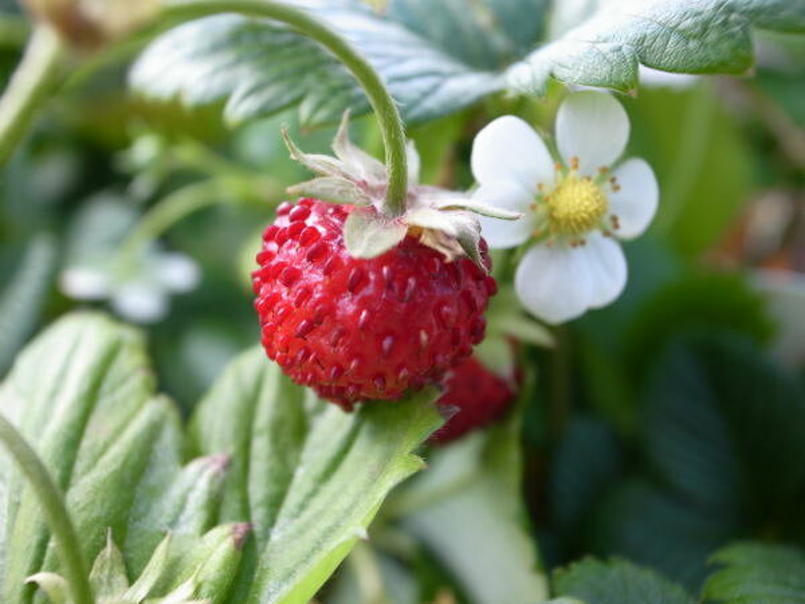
[INFO] the strawberry at pixel column 364, row 306 width estimate: 15 mm
[INFO] width of the small white flower in background at pixel column 566, row 204: 14 mm
[INFO] the small white flower in background at pixel column 566, row 204 camera range: 89 mm
[INFO] distance from camera to the flower petal at pixel column 592, row 130: 89 mm
[INFO] true distance the small white flower in background at pixel column 566, row 204 to the flower petal at pixel column 592, row 130: 5 mm
[INFO] Euclidean the strawberry at pixel column 364, row 306–the strawberry calyx at pixel column 372, row 211: 6 mm
